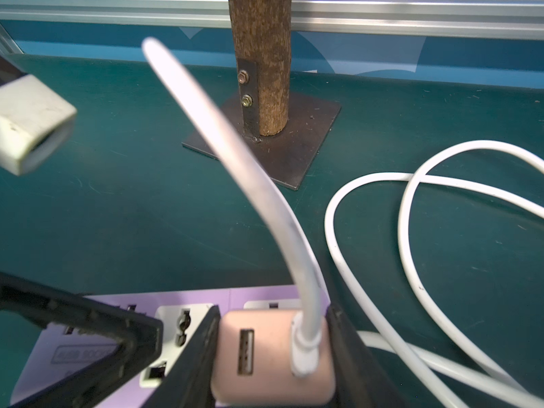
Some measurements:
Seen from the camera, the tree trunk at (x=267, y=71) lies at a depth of 20.3 cm.
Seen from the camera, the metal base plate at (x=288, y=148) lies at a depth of 22.8 cm.
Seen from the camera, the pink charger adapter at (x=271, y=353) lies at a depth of 7.6 cm.
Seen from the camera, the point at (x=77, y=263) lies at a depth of 17.4 cm.
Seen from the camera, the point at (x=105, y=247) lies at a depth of 18.0 cm.
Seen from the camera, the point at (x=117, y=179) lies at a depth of 21.8 cm.
